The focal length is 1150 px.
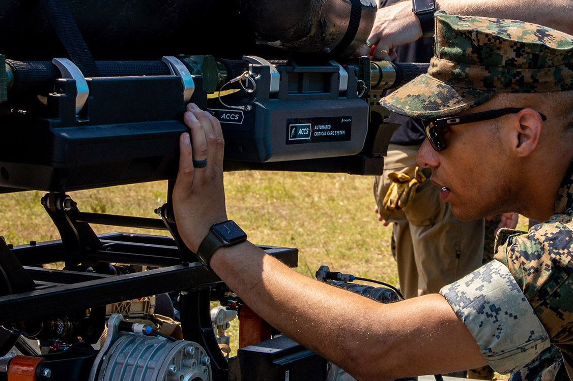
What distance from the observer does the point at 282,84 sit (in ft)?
9.83

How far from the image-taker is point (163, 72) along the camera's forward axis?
2.79 m

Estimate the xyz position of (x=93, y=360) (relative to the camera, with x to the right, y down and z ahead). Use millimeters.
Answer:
(-471, 416, 2907)

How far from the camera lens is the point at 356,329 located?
7.55ft

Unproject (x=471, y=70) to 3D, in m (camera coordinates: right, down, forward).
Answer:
(0.38, -0.25, 2.34)

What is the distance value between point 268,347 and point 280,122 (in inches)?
23.6

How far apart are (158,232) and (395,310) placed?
4305 mm

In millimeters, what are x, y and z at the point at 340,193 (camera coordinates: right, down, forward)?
(528, 28, 11305)

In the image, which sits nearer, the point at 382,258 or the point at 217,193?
the point at 217,193

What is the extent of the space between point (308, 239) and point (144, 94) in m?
6.28

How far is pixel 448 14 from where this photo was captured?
2472 mm

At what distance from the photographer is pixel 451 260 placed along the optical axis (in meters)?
5.85

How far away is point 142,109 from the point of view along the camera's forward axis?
2690mm

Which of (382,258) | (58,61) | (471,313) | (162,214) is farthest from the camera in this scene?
(382,258)

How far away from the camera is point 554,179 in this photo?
7.75 feet

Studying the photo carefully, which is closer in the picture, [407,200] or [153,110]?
[153,110]

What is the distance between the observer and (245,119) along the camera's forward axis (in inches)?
114

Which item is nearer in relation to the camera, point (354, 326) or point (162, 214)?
point (354, 326)

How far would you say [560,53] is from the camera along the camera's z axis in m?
2.29

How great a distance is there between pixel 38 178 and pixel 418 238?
3.52 m

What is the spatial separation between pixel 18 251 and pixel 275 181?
7878 mm

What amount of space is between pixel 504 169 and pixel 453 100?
0.18 meters

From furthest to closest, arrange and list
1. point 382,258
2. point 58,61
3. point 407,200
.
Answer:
point 382,258, point 407,200, point 58,61
